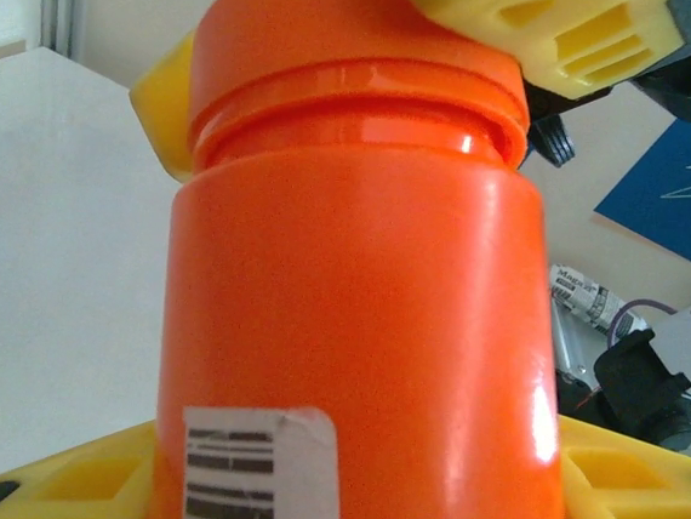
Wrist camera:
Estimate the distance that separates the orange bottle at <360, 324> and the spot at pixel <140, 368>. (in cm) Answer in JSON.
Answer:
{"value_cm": 35.7}
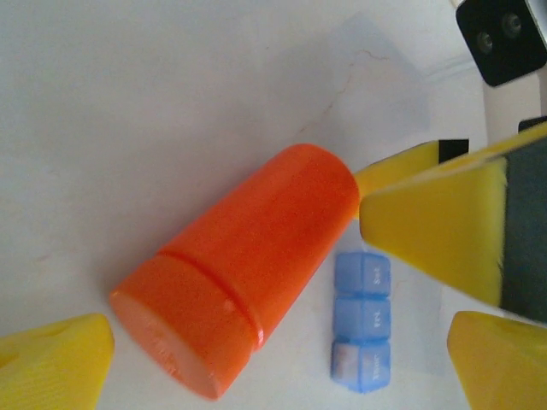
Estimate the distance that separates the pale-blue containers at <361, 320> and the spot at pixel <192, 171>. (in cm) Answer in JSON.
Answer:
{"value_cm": 14.2}
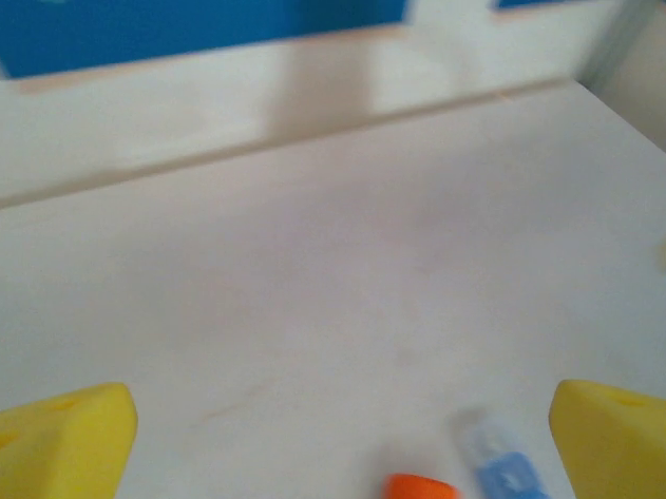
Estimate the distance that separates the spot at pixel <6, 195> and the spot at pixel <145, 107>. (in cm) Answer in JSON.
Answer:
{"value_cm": 18.2}
